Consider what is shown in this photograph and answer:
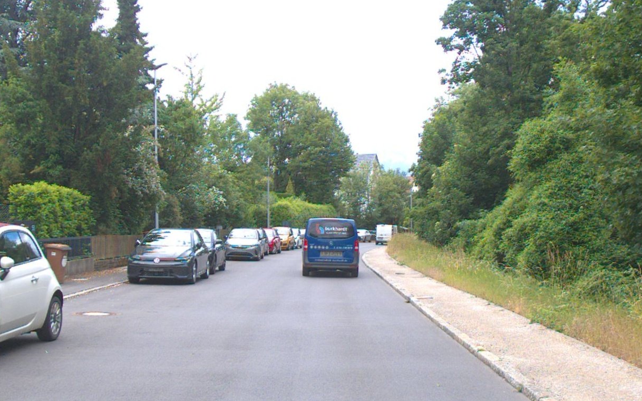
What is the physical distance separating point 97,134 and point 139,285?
611cm

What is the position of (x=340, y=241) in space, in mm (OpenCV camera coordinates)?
(611, 1241, 26970)

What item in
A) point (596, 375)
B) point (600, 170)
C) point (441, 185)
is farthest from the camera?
point (441, 185)

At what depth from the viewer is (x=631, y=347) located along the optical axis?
9565mm

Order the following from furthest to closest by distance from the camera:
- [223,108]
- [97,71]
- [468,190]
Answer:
1. [223,108]
2. [468,190]
3. [97,71]

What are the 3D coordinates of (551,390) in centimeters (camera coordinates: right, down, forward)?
(221, 173, 806)

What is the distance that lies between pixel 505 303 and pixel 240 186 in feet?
149

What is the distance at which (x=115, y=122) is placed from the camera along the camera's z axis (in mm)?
26448

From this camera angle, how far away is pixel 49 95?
25938mm

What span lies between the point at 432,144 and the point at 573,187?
72.0 feet

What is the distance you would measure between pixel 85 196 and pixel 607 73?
51.9 feet

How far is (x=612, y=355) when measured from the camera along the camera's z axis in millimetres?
9863

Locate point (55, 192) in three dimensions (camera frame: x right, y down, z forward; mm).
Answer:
(-6875, -196, 22194)

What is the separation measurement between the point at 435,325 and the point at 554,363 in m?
4.87

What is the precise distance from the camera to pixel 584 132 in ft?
54.2

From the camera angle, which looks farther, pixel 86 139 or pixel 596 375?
pixel 86 139

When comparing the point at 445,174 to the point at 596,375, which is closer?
the point at 596,375

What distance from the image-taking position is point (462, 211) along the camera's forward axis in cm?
4001

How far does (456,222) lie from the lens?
39.7 meters

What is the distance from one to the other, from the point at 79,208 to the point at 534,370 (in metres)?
17.8

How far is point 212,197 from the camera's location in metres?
49.3

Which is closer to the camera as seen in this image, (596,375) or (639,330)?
(596,375)

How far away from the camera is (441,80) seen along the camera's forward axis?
4110 cm
